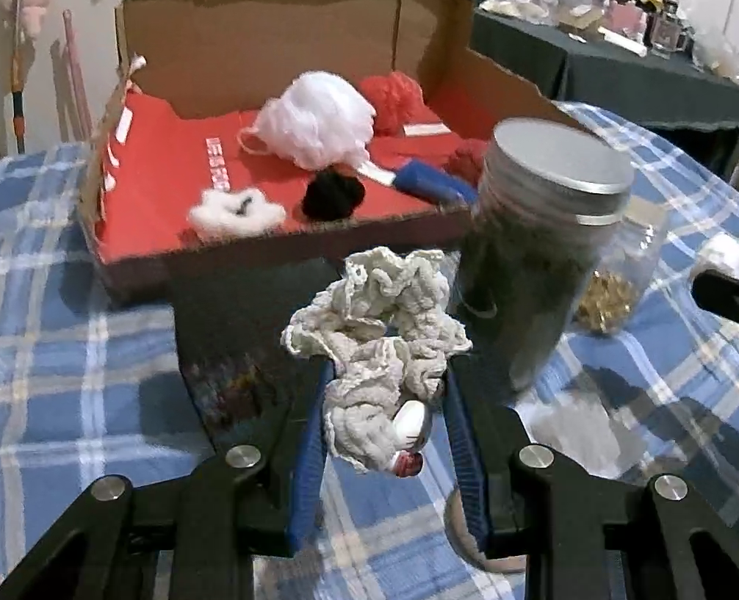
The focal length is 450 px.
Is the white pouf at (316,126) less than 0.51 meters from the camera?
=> Yes
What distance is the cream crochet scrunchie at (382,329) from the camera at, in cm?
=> 11.9 centimeters
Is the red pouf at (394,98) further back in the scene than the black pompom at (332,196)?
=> Yes
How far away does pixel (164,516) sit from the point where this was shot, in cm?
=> 6.6 centimeters
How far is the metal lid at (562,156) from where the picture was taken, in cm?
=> 14.3 centimeters
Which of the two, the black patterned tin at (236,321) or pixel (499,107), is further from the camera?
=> Pixel (499,107)
